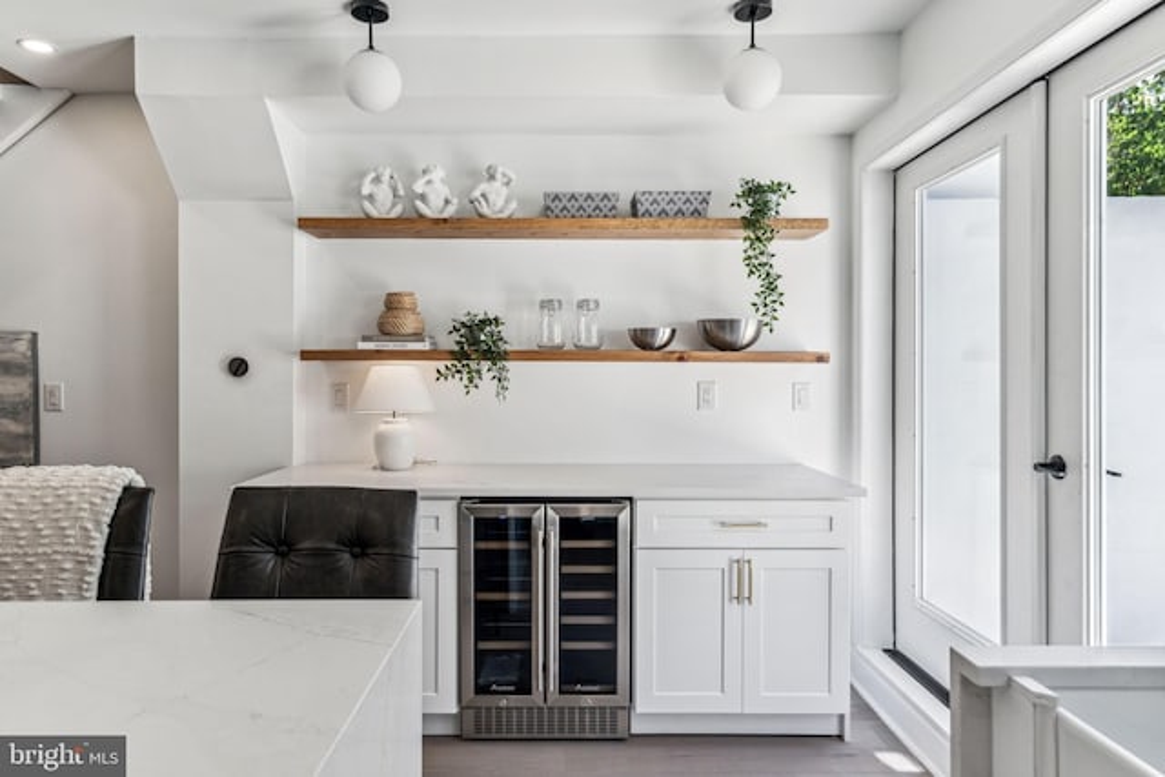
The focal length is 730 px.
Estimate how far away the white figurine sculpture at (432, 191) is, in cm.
290.0
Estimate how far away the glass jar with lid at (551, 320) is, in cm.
297.3
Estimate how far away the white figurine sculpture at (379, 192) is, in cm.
291.8
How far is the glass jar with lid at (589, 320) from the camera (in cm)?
297.5
